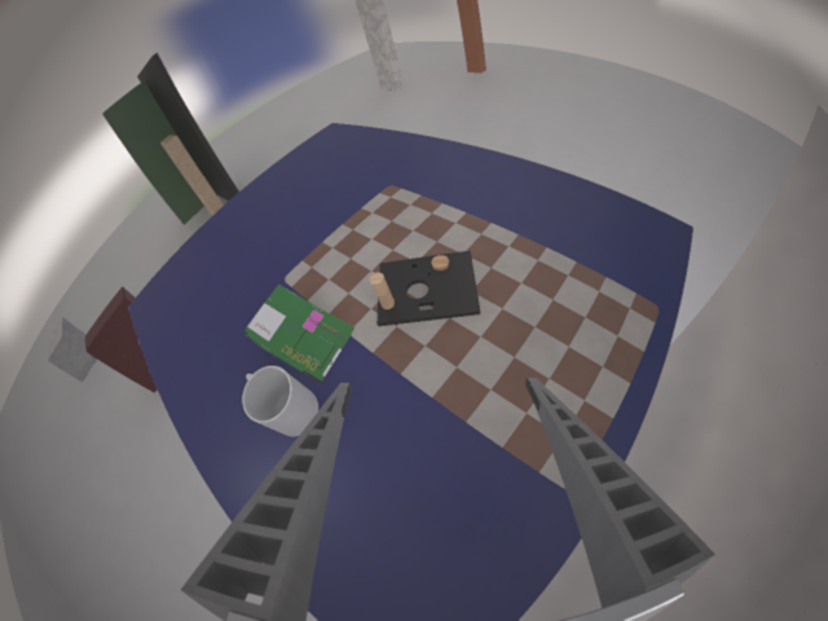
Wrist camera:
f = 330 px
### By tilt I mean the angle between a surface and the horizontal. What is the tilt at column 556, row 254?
Roughly 3 deg.

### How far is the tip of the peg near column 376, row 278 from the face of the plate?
Roughly 0.064m.

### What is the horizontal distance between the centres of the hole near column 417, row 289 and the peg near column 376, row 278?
Roughly 0.050m.

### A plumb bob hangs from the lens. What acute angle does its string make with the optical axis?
Roughly 35 deg.

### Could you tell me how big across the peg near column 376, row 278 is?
Roughly 0.020m.

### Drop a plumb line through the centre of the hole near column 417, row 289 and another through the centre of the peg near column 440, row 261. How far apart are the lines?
Roughly 0.060m.

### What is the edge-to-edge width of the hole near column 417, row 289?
Roughly 0.036m.

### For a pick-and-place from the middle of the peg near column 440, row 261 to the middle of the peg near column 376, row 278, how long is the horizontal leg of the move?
Roughly 0.108m.

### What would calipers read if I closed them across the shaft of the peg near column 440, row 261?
Roughly 0.028m.

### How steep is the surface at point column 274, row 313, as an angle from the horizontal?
Roughly 19 deg.

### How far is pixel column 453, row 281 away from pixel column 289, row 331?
Roughly 0.270m.

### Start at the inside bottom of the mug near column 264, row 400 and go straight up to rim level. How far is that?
Roughly 0.076m.

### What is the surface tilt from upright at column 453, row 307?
Roughly 88 deg.

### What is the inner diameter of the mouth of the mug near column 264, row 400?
Roughly 0.074m.

